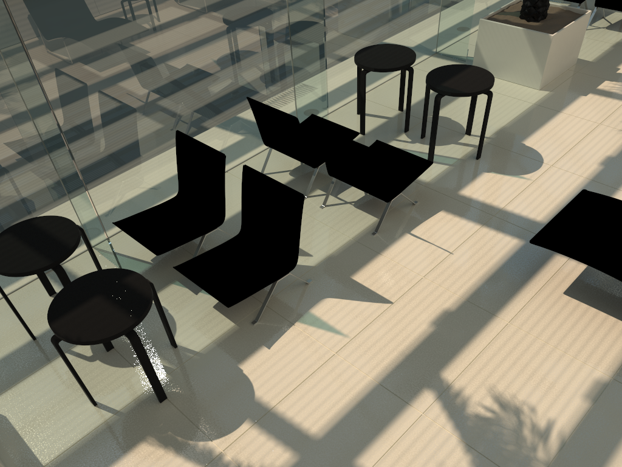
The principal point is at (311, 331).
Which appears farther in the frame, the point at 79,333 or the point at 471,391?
the point at 471,391

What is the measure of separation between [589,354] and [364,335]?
1.68 m

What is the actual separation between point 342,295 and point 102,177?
2.47 meters

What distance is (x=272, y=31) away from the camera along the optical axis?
5.42 meters

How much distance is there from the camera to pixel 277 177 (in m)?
5.77

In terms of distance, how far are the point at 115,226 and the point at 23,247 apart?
4.42ft

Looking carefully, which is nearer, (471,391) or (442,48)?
(471,391)

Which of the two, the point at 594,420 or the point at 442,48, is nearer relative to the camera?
the point at 594,420

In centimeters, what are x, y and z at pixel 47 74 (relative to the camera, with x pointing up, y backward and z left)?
(199, -410, 205)

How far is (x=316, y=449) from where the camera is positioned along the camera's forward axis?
140 inches

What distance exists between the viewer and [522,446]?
3.47m

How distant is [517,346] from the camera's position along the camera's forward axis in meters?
4.02

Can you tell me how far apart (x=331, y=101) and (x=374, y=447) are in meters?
4.76

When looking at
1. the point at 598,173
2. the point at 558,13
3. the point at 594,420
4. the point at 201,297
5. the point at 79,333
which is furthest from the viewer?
the point at 558,13

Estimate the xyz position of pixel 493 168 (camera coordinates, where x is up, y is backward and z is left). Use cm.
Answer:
(174, -563, -194)

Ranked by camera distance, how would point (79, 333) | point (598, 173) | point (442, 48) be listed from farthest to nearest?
point (442, 48)
point (598, 173)
point (79, 333)

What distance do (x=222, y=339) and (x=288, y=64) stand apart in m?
3.39

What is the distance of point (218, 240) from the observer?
5.10 meters

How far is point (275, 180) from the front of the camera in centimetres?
415

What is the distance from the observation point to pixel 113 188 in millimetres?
4997

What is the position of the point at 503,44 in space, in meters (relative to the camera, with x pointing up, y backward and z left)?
(3.65, -6.72, -2.45)

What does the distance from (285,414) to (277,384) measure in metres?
0.27

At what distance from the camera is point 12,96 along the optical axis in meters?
4.01
